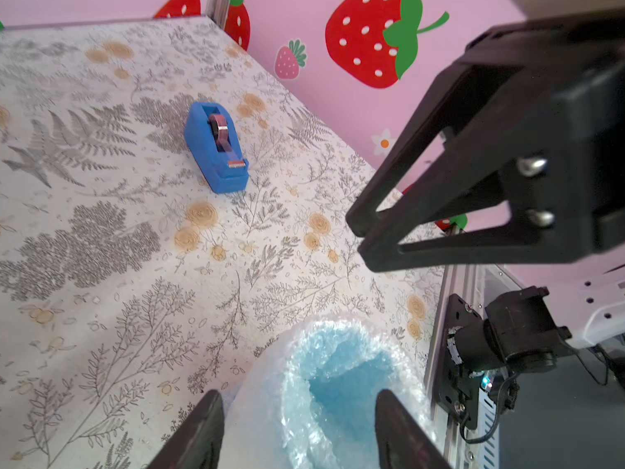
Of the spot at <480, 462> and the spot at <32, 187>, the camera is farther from the spot at <480, 462>.
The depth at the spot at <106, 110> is 13.8 inches.
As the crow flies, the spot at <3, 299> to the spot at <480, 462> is 21.0 inches.
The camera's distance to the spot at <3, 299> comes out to 8.5 inches.
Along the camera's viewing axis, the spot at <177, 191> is 13.4 inches out.
